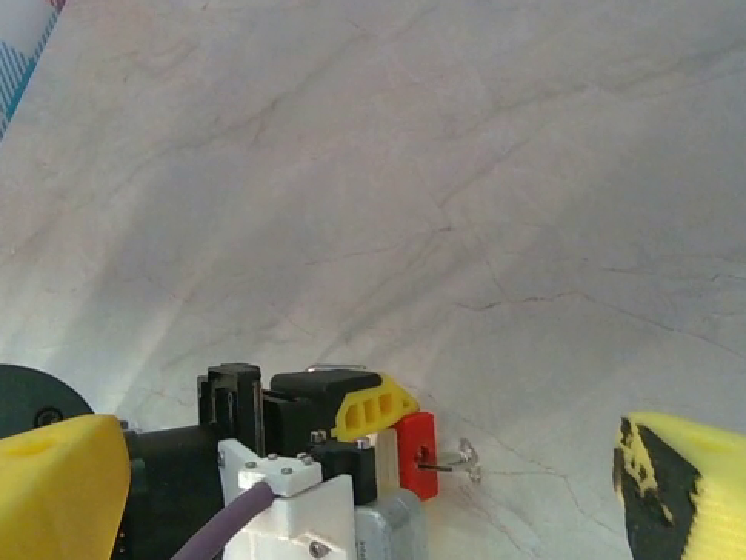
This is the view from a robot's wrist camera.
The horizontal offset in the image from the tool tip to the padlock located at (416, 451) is 2.4 cm right.
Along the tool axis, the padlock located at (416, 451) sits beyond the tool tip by 13.5 cm.
